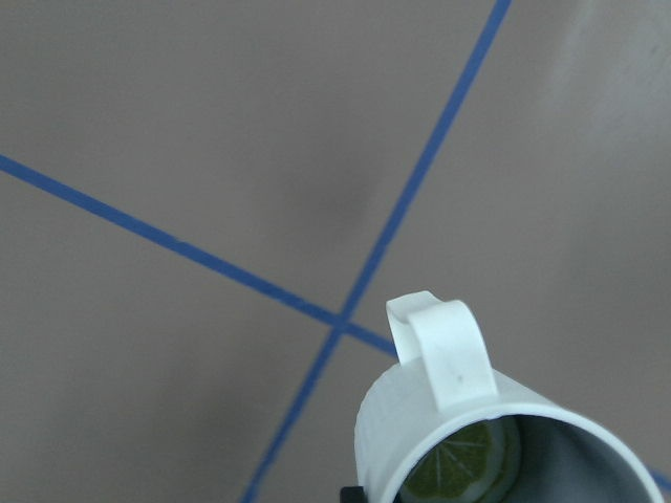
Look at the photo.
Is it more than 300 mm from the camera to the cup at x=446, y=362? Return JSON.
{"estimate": false}
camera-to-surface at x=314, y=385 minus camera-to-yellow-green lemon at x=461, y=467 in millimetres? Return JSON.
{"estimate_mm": 169}
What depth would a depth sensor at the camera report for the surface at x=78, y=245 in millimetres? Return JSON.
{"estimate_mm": 338}
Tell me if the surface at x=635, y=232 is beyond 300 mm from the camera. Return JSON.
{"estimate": true}
